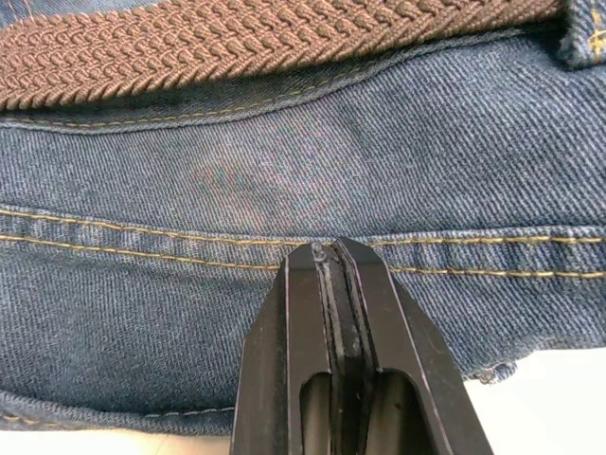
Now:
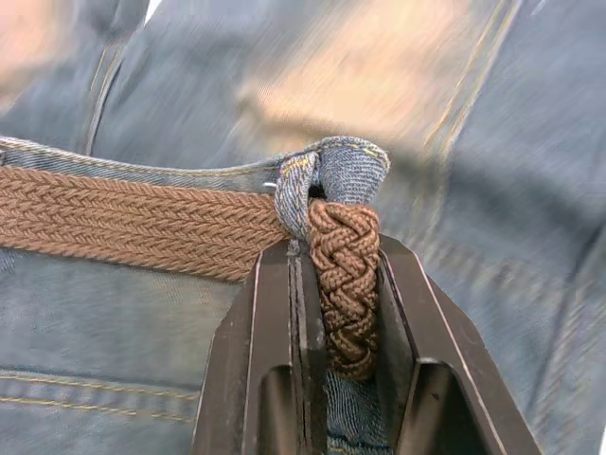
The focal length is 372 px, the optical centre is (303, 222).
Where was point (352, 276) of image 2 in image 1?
moved
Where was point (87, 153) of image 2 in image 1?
out of view
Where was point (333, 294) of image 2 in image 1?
moved
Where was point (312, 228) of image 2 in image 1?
moved
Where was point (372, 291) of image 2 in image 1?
moved
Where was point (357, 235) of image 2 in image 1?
moved
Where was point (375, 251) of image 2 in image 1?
moved
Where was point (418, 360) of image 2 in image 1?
on the gripper
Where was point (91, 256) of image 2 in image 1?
out of view
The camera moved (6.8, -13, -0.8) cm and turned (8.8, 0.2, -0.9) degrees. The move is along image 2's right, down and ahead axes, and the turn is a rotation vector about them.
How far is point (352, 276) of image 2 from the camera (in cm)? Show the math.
Match in image 1: it moved, so can't triangulate
Depth ≈ 7.1 cm
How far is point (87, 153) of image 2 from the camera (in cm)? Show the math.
Match in image 1: out of view, so can't triangulate
Depth ≈ 12.7 cm
